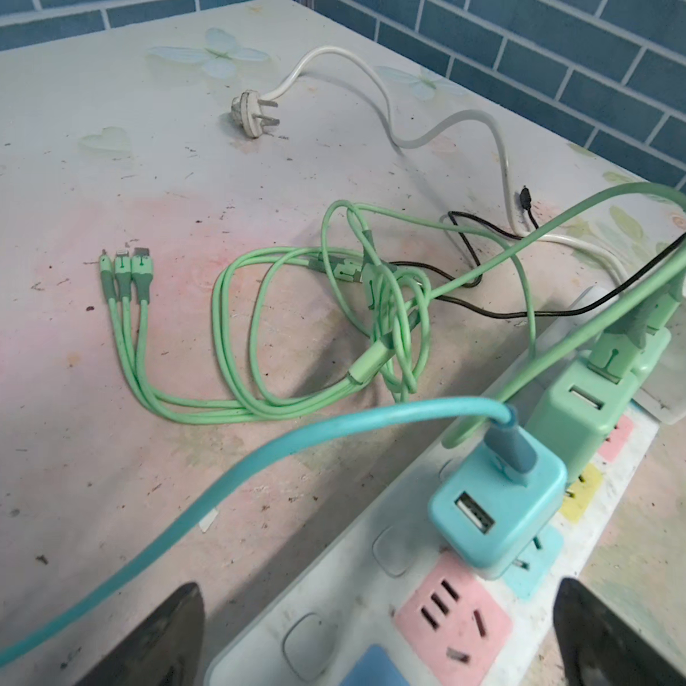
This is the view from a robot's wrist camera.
the teal charger plug at x=499, y=498 left/right from fingers: right by 0.039 meters
the power strip at x=331, y=632 left-right relation to gripper: left
fingertip advance needed to reach the power strip at x=331, y=632: 0.019 meters
the teal charger plug at x=499, y=498 forward distance from tips along the tool axis: 0.027 meters
